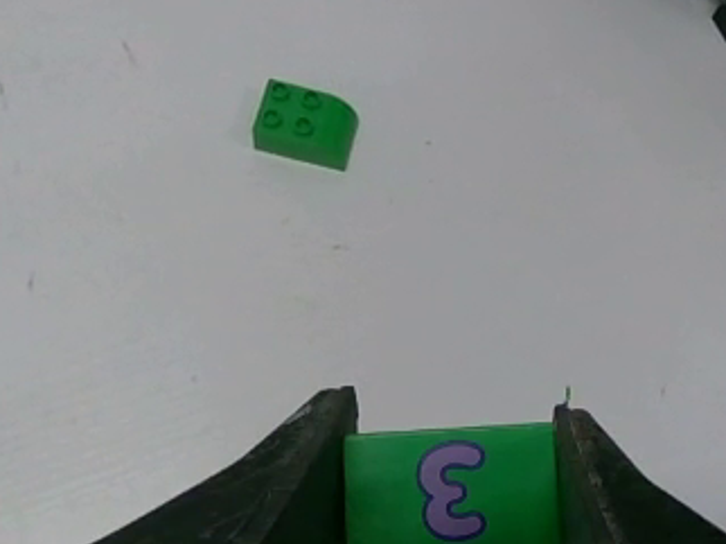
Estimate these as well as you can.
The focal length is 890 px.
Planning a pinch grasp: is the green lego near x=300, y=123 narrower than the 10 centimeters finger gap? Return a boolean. true
